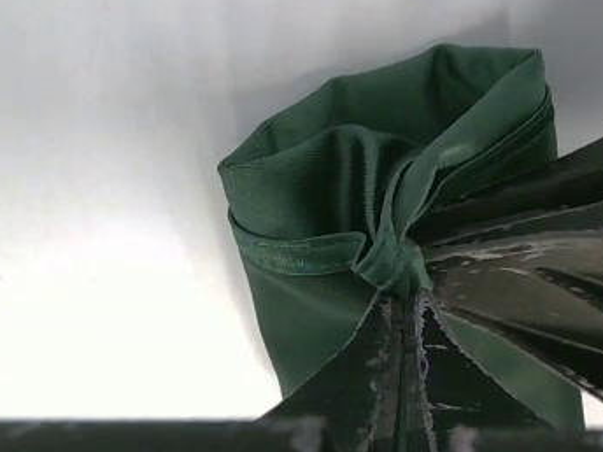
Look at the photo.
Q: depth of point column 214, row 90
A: About 6.4 inches
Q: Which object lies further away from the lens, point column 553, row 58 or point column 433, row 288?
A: Point column 553, row 58
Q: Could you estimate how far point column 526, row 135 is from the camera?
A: About 6.1 inches
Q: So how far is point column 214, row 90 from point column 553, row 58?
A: About 3.5 inches
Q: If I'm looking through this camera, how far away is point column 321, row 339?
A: About 6.7 inches
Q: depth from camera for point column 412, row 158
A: About 6.0 inches
